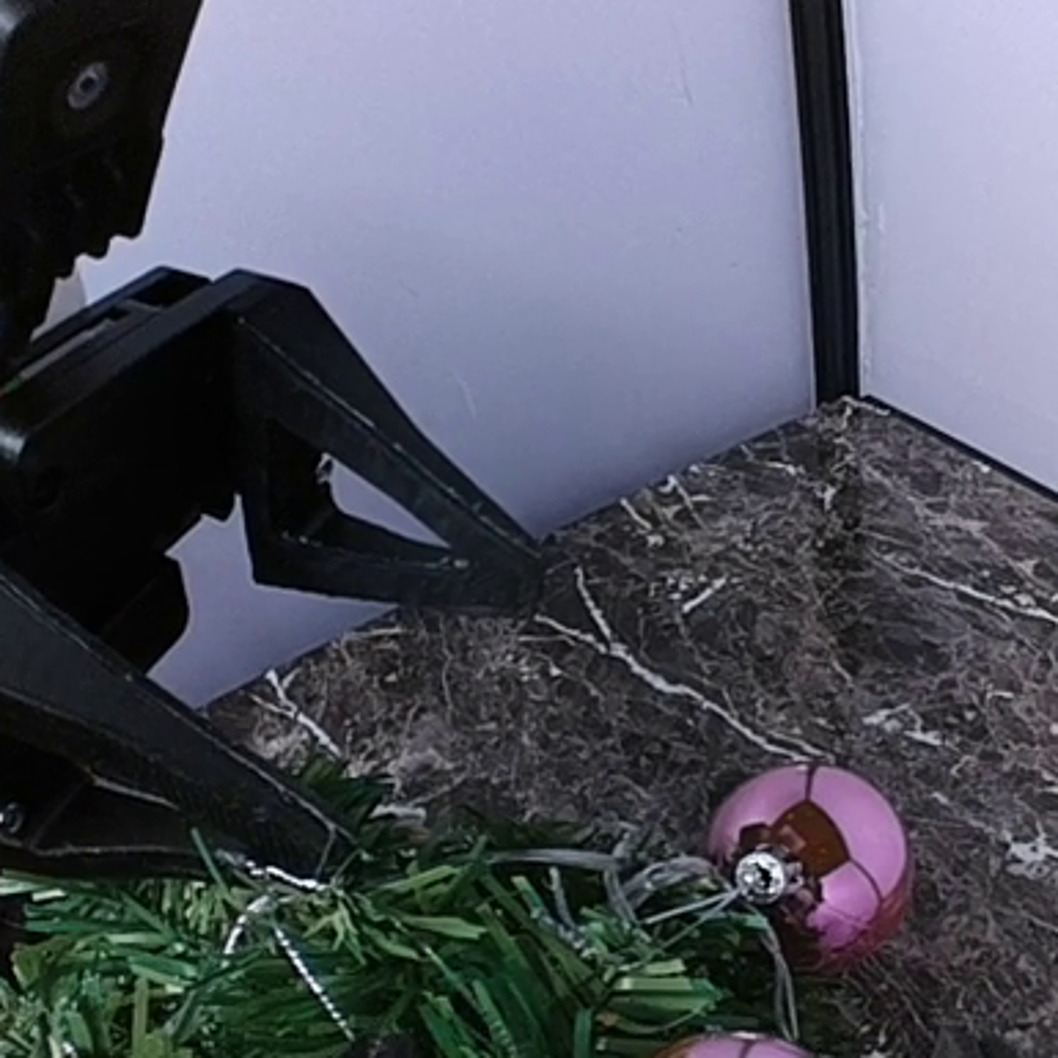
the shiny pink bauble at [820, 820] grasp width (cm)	4.4
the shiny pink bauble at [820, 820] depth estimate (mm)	193
